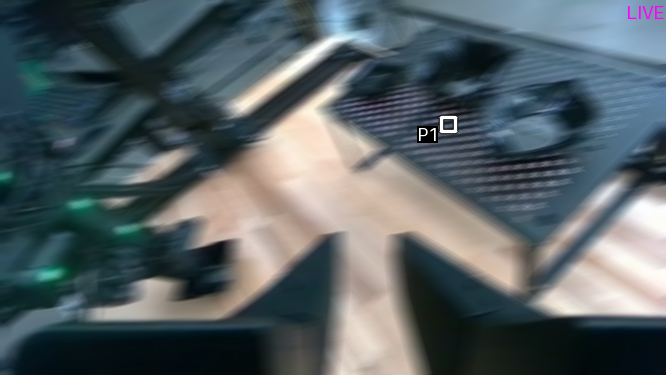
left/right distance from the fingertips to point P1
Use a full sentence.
I need to move sideways to line up with point P1, and the move is 4.3 in right.
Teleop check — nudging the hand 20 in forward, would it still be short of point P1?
No
